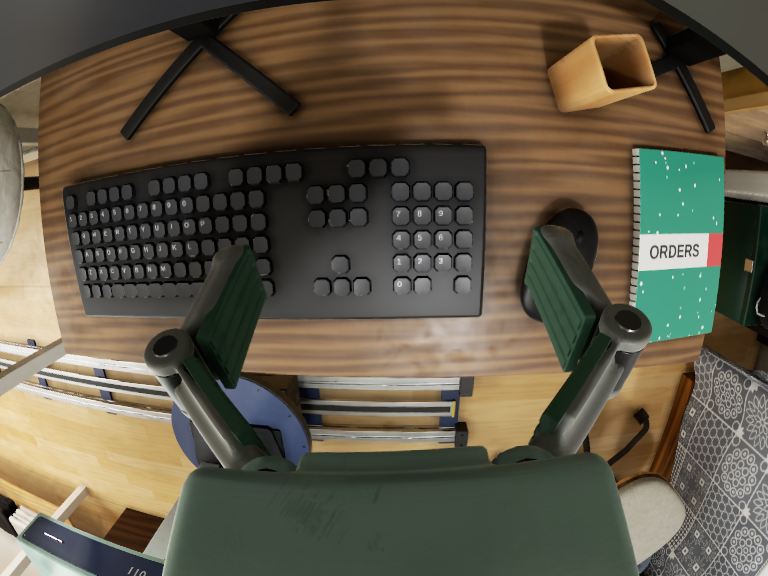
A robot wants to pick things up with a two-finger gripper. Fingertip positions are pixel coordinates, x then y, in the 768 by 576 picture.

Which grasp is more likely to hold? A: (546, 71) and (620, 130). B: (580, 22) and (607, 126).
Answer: B

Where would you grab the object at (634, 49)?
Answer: [[567, 34], [641, 108]]

